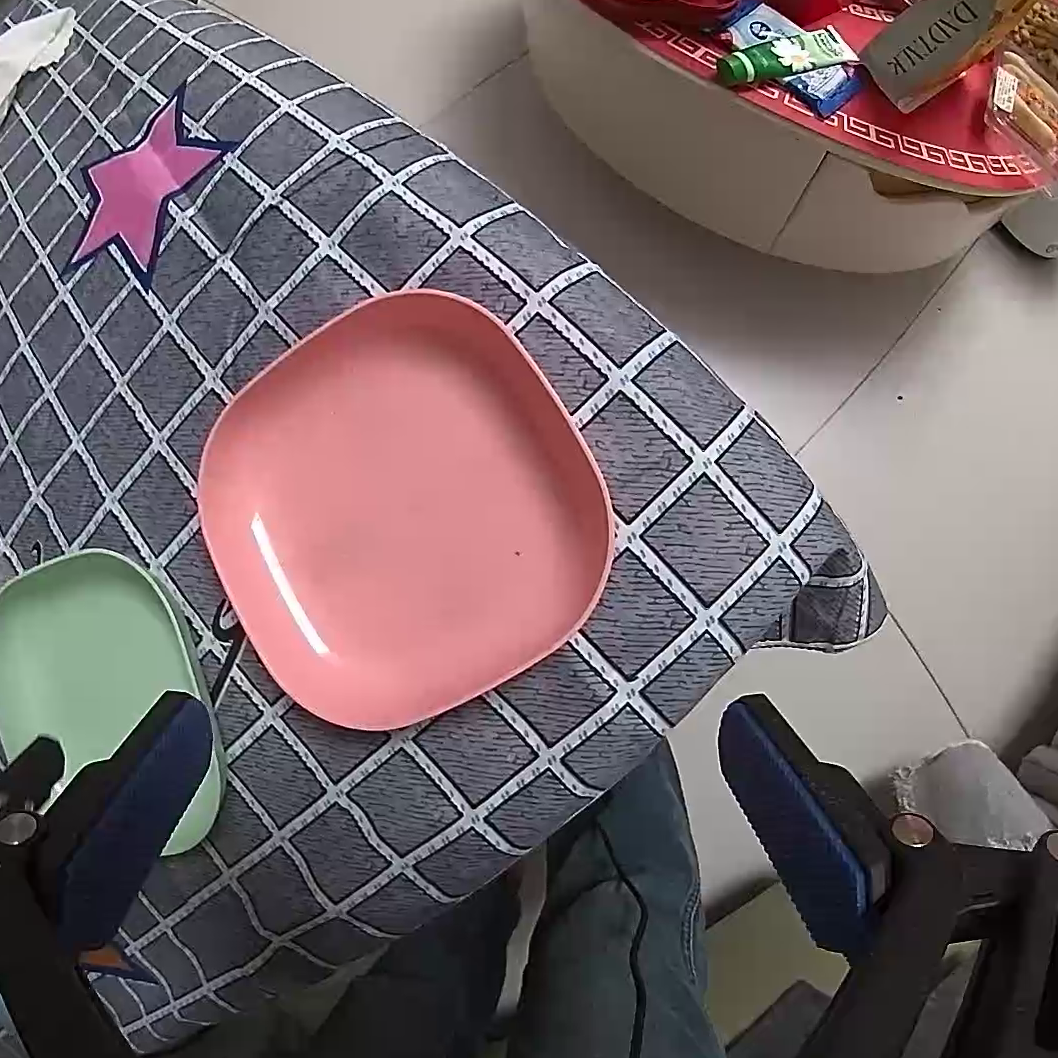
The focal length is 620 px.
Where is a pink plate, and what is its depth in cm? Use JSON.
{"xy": [408, 507], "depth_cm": 23.7}
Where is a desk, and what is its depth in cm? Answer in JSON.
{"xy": [358, 848], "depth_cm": 23.7}
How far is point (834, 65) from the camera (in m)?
0.382
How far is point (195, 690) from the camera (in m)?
0.232
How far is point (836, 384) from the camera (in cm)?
70.3
